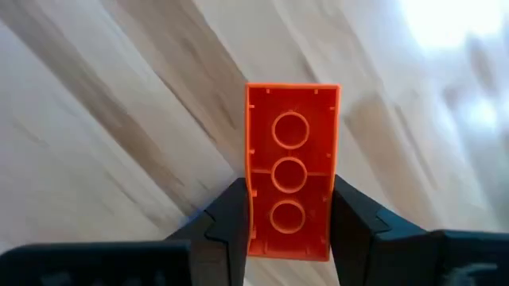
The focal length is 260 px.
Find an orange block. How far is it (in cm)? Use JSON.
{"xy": [292, 110], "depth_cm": 8.7}
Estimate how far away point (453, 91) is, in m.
0.23
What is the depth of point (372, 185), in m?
0.21
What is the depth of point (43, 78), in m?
0.14
